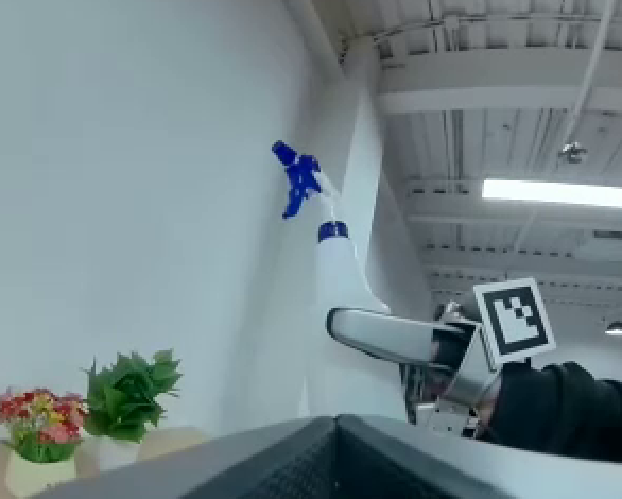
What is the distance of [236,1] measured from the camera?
1458mm

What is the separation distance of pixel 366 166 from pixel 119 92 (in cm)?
170.0

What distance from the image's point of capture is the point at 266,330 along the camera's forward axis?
1.857 metres

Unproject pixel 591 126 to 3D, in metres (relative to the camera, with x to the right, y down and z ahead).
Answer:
(2.821, -1.289, 2.453)

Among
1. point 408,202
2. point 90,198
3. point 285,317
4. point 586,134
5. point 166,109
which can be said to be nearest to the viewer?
point 90,198

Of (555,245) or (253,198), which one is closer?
(253,198)

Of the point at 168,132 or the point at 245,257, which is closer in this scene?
the point at 168,132

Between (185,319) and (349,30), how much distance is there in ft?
8.187

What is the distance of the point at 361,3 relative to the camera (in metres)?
2.127

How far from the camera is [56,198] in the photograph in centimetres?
88.1

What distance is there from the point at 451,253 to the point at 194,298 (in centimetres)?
560.0

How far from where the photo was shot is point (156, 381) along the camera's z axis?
769 mm

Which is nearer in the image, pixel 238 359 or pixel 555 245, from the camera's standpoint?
pixel 238 359

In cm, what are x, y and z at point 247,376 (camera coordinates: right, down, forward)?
(-37.1, 72.6, 175.1)

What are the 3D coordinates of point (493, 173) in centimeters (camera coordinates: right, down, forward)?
(232.9, -100.1, 367.5)

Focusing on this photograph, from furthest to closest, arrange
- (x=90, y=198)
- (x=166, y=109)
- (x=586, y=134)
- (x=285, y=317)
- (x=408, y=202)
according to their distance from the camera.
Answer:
(x=408, y=202), (x=586, y=134), (x=285, y=317), (x=166, y=109), (x=90, y=198)

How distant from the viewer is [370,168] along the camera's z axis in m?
2.423

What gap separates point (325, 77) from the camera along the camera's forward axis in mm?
2335

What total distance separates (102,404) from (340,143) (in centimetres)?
193.5

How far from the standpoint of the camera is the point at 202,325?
1.465 m

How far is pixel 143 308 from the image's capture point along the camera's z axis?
1.188 meters

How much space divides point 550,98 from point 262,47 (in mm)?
2103

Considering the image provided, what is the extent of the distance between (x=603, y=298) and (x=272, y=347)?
23.539ft
